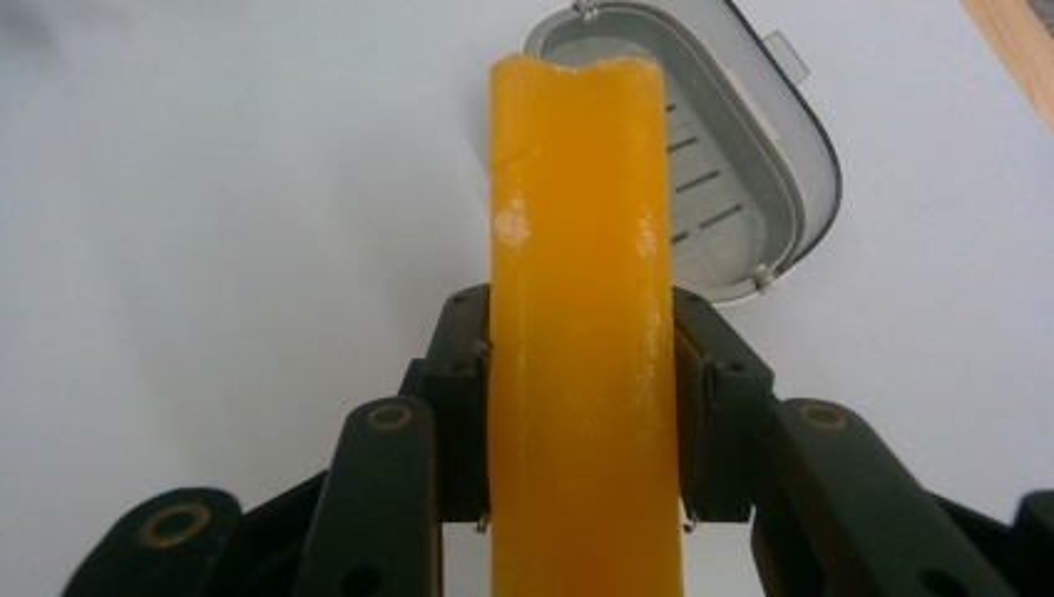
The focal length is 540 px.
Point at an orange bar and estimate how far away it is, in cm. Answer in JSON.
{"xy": [580, 324], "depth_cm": 8.5}
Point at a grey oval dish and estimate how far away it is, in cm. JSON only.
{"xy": [759, 187], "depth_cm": 20.8}
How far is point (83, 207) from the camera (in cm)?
22.2
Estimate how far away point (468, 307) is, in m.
0.100
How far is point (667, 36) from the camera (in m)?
0.216
